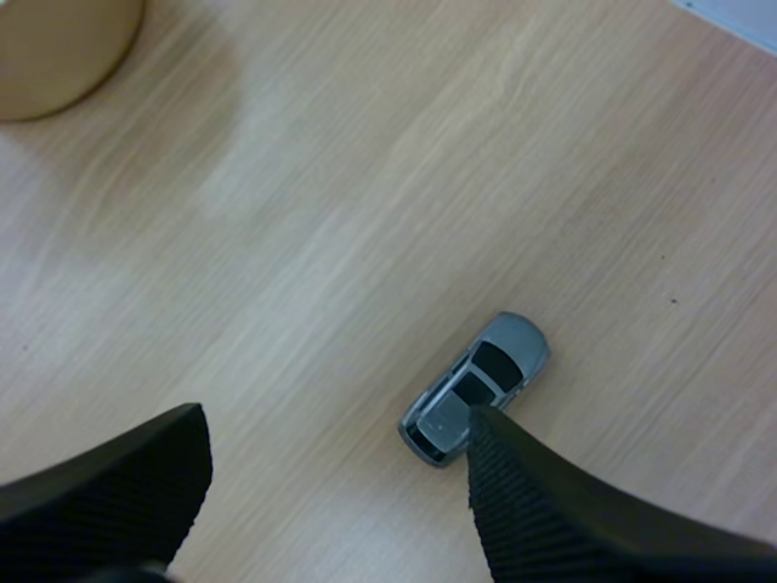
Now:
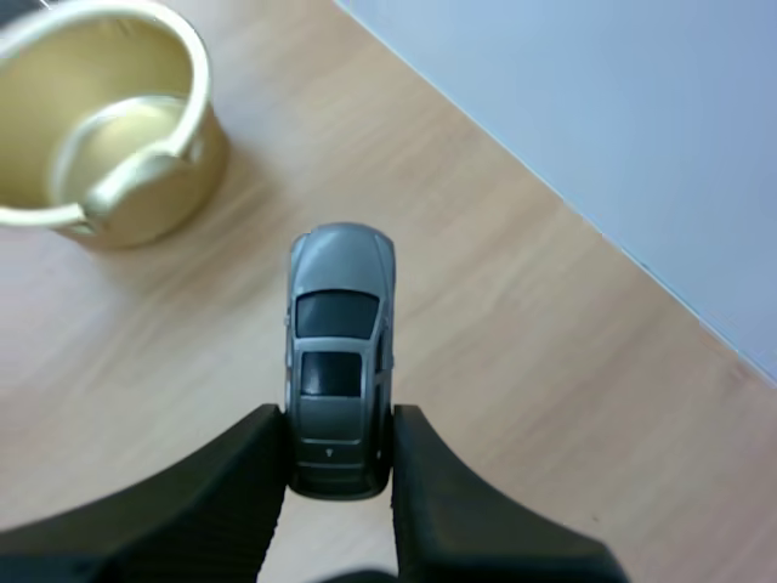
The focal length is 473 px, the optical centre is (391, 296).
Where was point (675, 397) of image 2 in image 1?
[750, 146]
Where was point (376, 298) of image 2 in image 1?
moved
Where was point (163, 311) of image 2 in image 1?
[108, 177]
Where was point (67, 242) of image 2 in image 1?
out of view
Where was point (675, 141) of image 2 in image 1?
out of view
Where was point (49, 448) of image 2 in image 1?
[6, 354]
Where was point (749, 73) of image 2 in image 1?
out of view
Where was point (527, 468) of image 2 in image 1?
[581, 261]
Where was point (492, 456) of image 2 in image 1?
[535, 256]
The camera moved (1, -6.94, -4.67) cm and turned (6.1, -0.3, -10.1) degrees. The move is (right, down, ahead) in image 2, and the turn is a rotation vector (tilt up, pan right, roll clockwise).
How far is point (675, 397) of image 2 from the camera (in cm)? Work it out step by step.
Match in image 1: (750, 146)
Lens distortion: small
Without the rotation = (750, 146) rotated by (-6.1, 0.3, 10.1) degrees = (763, 263)
Disparity in y = 263 − 397 = -134 px
Pixels from centre = 263 − 296 = -33 px
Depth = (focal length × move down − pixels from centre × move ahead) ÷ disparity = (473 × (-6.94) − (-33) × (-4.67)) ÷ (-134) = (-3282.62 − 154.11) ÷ (-134) = -3436.73 ÷ (-134) = 25.6 cm
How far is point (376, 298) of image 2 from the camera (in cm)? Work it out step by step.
Match in image 1: it moved, so can't triangulate
Estimated depth ≈ 10.9 cm
